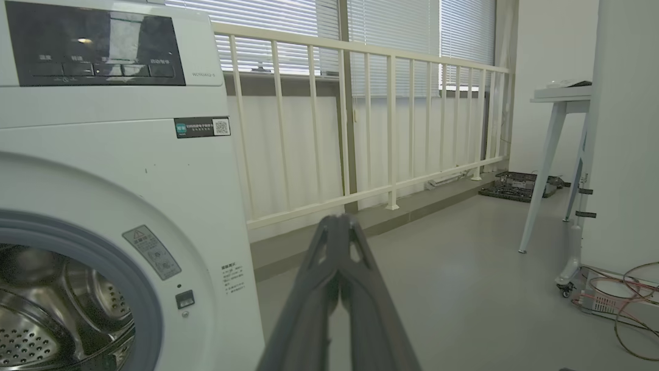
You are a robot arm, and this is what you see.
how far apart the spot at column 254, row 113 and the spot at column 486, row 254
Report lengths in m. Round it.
I get 1.2 metres.
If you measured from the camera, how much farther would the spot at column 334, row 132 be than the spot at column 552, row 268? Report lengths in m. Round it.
Depth difference is 0.4 metres.
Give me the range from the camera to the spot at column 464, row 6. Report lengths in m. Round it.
That's 2.1 metres.
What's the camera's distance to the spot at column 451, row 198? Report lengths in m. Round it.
About 2.0 metres from the camera.
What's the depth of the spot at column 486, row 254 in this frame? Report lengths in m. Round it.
Approximately 1.4 metres.
